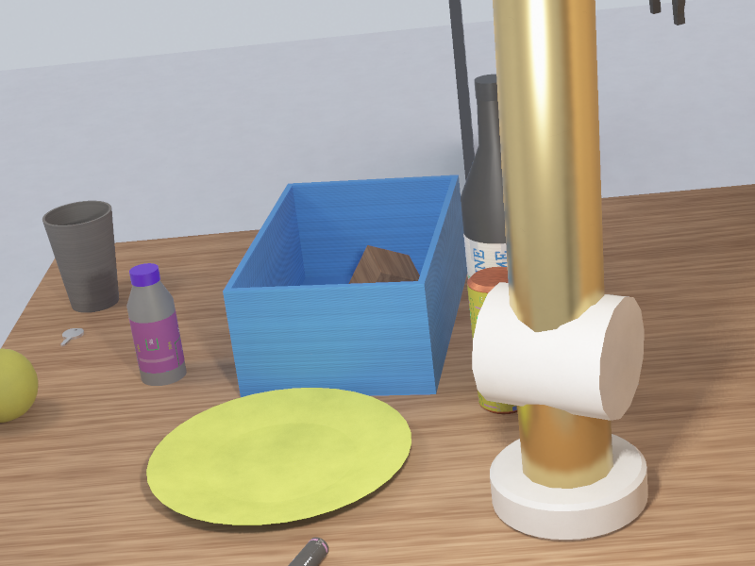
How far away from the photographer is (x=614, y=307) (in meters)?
1.157

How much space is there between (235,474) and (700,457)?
418 mm

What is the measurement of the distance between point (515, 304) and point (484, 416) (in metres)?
0.262

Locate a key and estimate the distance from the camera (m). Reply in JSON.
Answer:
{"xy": [72, 335], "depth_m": 1.687}

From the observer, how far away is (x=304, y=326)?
4.785 ft

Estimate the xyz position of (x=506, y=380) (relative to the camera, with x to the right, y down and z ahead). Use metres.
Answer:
(0.103, 0.078, 1.187)

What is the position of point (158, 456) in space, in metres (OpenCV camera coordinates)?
(-0.205, 0.162, 1.387)

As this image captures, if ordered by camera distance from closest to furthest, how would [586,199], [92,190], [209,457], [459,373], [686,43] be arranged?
[586,199]
[209,457]
[459,373]
[92,190]
[686,43]

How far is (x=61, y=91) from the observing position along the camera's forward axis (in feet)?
18.602

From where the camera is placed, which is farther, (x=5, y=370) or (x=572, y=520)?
(x=5, y=370)

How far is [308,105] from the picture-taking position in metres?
5.140

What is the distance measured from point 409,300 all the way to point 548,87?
38.4 centimetres

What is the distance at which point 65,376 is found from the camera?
5.240ft

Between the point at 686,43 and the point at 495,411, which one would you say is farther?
the point at 686,43

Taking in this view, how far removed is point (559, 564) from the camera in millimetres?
1182

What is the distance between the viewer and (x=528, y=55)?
108.8 centimetres

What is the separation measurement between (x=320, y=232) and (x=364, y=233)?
0.173ft

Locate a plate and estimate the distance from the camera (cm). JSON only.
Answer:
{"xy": [278, 456], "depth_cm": 138.2}

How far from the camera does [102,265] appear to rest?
1.728m
